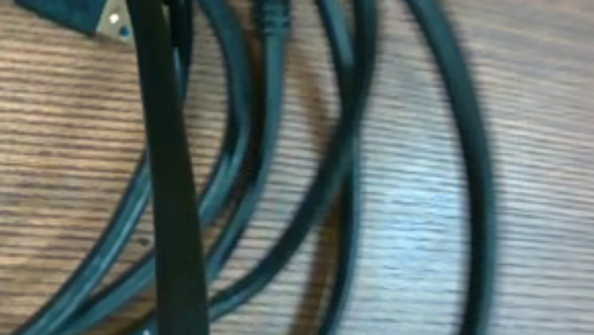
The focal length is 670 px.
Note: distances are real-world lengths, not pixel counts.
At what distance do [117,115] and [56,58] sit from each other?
19mm

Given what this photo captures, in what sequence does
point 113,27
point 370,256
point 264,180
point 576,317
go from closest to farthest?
point 113,27, point 264,180, point 370,256, point 576,317

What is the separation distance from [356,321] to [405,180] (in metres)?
0.040

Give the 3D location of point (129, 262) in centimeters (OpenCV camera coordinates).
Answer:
(-3.9, 2.2, 15.1)

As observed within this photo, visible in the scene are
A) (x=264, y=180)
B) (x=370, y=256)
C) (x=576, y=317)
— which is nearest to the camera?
(x=264, y=180)

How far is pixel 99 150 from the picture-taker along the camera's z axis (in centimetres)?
14.7

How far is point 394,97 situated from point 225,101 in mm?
48

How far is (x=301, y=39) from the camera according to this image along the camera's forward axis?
0.549ft

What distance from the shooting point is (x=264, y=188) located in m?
0.161

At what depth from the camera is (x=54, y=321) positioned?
0.135 metres

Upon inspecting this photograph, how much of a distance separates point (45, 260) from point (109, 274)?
0.015 metres

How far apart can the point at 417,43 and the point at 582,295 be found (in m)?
0.097

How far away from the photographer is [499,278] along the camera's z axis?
0.202m

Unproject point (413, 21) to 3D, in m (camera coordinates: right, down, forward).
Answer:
(0.029, -0.037, 0.177)

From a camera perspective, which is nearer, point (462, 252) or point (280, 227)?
point (280, 227)

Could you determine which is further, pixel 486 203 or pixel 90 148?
pixel 486 203

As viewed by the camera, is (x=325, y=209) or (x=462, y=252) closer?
(x=325, y=209)

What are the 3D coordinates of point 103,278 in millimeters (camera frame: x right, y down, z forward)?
(-43, 25, 142)

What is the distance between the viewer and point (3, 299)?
0.140 metres

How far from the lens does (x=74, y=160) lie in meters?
0.144

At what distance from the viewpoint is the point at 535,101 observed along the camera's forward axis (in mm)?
202

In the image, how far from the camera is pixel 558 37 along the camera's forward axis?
0.203 metres
